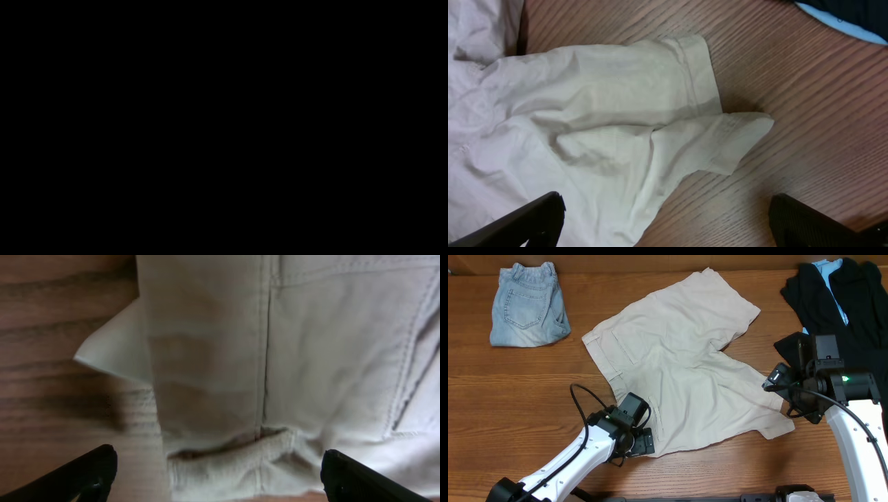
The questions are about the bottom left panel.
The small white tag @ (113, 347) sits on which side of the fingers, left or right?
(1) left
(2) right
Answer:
(1) left
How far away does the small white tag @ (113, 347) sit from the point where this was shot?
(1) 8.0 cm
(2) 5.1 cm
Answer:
(1) 8.0 cm
